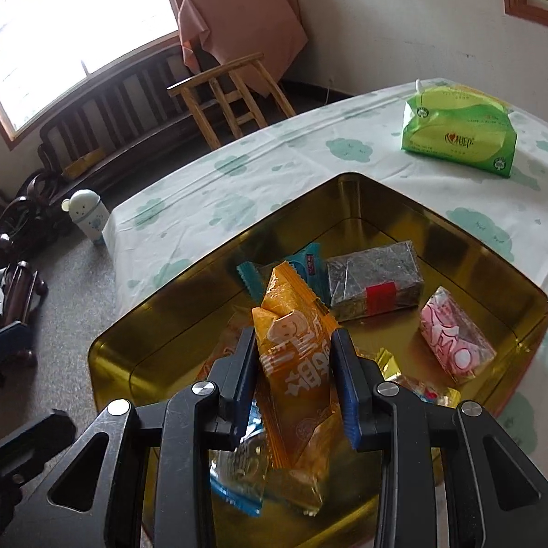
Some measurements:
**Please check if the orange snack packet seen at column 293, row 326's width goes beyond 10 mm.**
Yes.

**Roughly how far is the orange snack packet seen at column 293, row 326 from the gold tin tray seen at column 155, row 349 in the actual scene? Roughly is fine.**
148 mm.

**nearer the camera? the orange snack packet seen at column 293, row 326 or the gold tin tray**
The orange snack packet.

